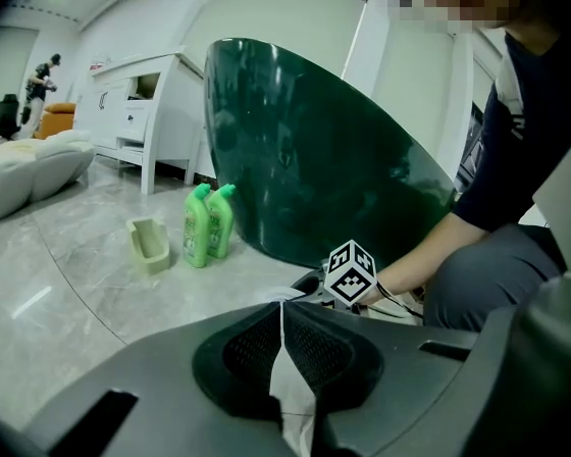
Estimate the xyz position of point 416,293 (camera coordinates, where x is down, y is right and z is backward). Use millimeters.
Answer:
(345, 705, -652)

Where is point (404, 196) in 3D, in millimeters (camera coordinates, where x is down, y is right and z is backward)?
(-102, 380, -422)

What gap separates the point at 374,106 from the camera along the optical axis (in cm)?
29.3

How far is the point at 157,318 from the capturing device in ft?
0.728

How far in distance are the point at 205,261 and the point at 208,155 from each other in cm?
89.6

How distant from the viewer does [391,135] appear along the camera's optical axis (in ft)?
1.080

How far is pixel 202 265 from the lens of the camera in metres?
0.394

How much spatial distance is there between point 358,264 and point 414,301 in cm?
70.1

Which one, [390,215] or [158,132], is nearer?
[390,215]

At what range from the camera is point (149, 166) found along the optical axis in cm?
59.5

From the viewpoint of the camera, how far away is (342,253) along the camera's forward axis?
0.270m

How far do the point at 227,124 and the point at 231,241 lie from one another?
1.312ft

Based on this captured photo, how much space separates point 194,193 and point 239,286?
0.264 m

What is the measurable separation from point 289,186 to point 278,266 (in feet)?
0.919

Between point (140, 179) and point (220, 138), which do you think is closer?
point (220, 138)

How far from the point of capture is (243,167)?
1.346 feet

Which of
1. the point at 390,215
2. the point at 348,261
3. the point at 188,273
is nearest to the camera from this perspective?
the point at 348,261

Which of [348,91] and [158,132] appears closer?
[348,91]

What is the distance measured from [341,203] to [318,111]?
0.834 feet

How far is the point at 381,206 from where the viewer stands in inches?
17.30

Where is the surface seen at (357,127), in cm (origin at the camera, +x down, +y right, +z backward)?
(-24.8, 17.8, -32.0)

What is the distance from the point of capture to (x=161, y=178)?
3.082 ft

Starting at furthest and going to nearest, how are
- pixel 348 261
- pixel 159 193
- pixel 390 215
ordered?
pixel 159 193 → pixel 390 215 → pixel 348 261
